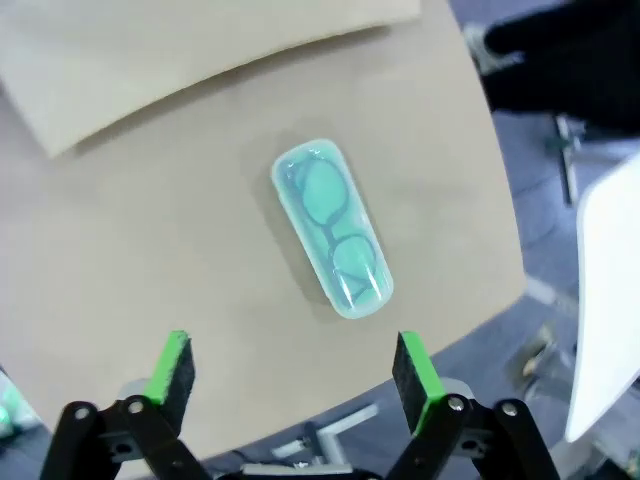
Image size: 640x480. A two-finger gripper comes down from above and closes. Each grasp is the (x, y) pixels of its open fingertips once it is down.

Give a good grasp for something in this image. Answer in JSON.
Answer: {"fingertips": [[290, 251], [371, 211]]}

